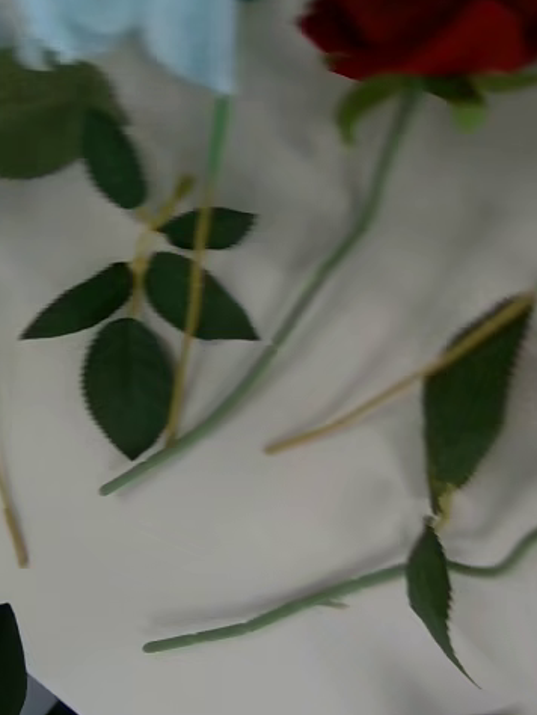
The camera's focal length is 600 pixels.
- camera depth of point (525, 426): 0.226 m
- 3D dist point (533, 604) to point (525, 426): 0.076 m
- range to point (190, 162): 0.249 m
